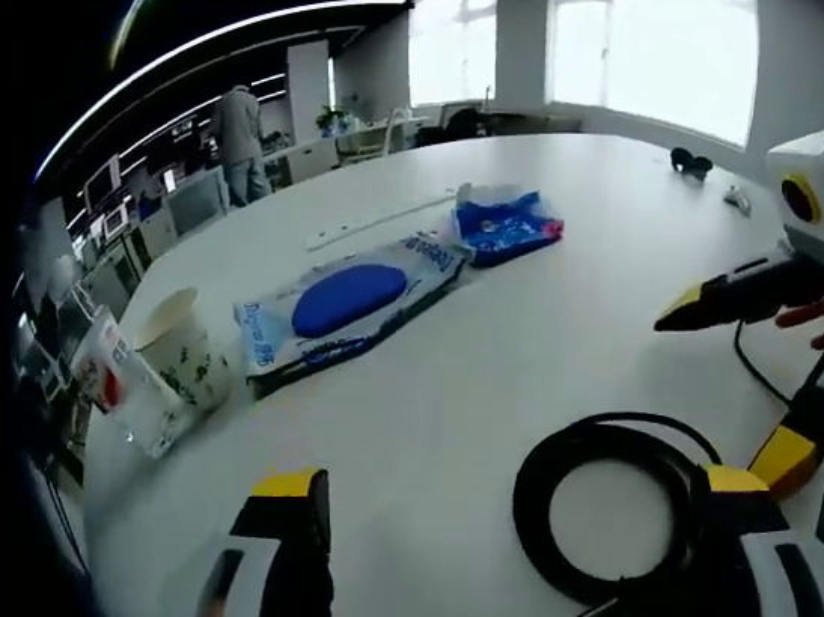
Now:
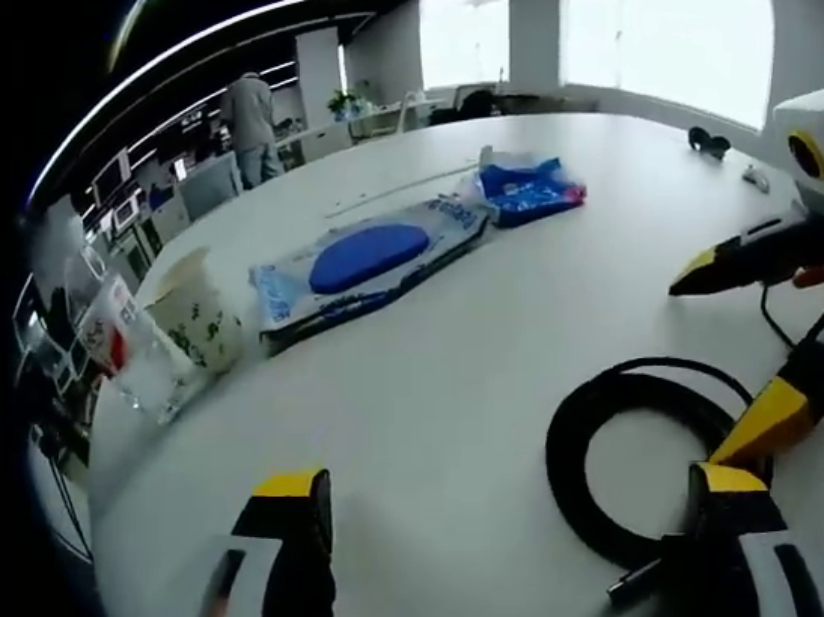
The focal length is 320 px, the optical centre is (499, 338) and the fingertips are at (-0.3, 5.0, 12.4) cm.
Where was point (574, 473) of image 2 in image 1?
[540, 522]
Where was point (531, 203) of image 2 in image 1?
[507, 242]
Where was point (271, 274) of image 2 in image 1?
[256, 314]
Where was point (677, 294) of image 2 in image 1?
[661, 329]
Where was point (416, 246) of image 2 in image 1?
[394, 289]
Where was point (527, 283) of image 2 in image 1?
[503, 328]
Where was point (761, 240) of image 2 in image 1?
[747, 278]
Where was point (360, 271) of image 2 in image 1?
[341, 315]
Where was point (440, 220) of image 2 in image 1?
[418, 261]
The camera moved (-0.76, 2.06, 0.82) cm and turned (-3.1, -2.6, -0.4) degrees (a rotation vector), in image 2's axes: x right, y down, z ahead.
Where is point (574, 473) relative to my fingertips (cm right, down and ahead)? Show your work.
Same point in image 1: (540, 522)
Lens distortion: too large to triangulate
Estimated depth ≈ 12.7 cm
Right of the camera ≈ 3.2 cm
Down from the camera ≈ 5.9 cm
Offset = (right, down, depth) − fingertips = (3.2, 5.9, 12.7) − (-0.3, 5.0, 12.4) = (3.5, 0.9, 0.3) cm
Is that point where the fingertips would close? maybe
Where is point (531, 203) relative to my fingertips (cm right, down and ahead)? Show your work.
Same point in image 1: (507, 242)
Lens distortion: too large to triangulate
Estimated depth ≈ 30.4 cm
Right of the camera ≈ 3.2 cm
Down from the camera ≈ -13.7 cm
Offset = (right, down, depth) − fingertips = (3.2, -13.7, 30.4) − (-0.3, 5.0, 12.4) = (3.5, -18.7, 18.0) cm
Is that point where the fingertips would close? no
